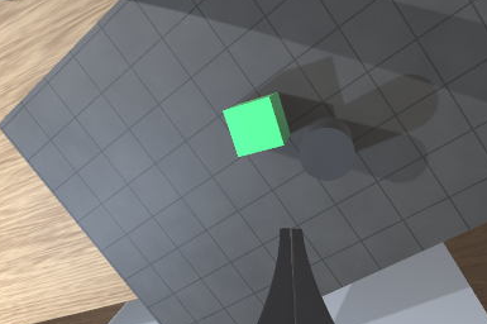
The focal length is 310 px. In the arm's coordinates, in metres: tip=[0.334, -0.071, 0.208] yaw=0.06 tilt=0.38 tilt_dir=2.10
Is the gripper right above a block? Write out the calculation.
Block: at (257, 124)
Where the gripper would land: (312, 143)
Gap right in the image ≈ -0.055 m
Gap up in the image ≈ 0.012 m
Image right, in the arm's axes = (cos(yaw), sin(yaw)) = (cos(0.06), sin(0.06)) = (0.998, 0.060)
Image up, in the arm's axes = (-sin(yaw), cos(yaw)) = (-0.060, 0.998)
Move = gap right * image right + gap up * image up = -0.055 * (0.998, 0.060) + 0.012 * (-0.060, 0.998) = (-0.056, 0.009) m
Target = tip + move = (0.334, -0.071) + (-0.056, 0.009) = (0.278, -0.062) m
Length of the move = sqrt((-0.056)^2 + 0.009^2) = 0.057 m
Lined up (within 0.02 m)? 0.057 >= 0.02, so no
